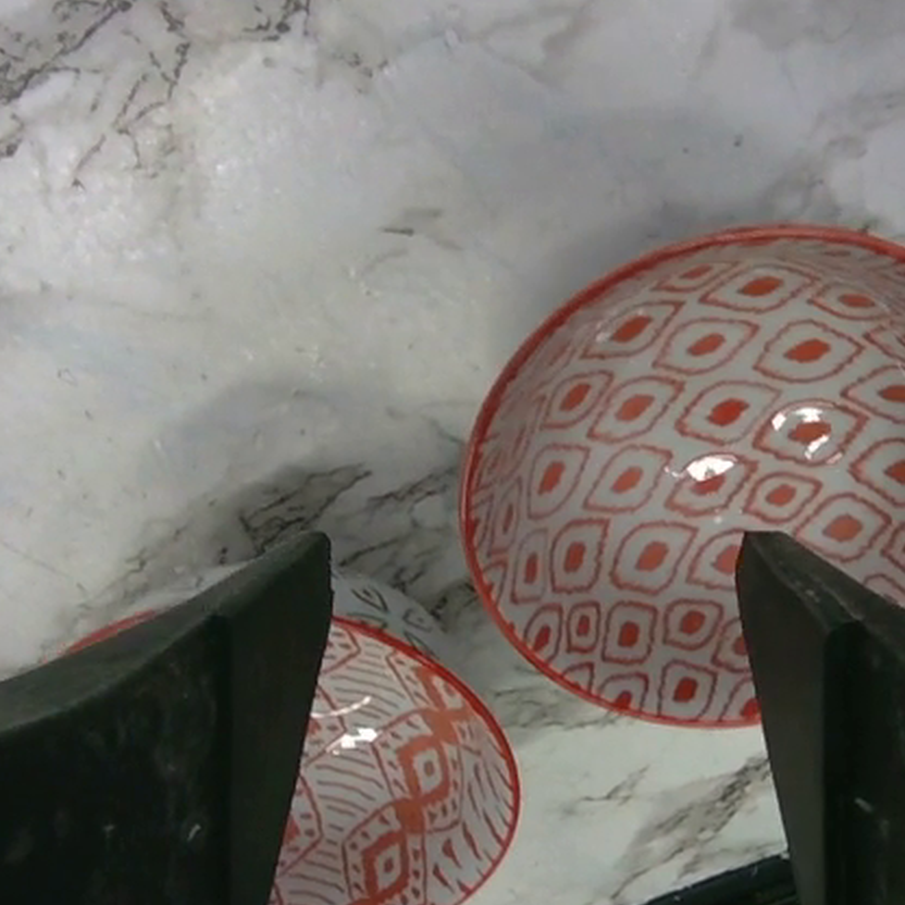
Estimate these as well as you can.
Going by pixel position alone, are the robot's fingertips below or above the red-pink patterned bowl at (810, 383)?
Below.
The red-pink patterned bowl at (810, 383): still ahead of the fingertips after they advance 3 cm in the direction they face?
Yep.
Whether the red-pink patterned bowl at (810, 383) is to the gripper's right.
Yep.
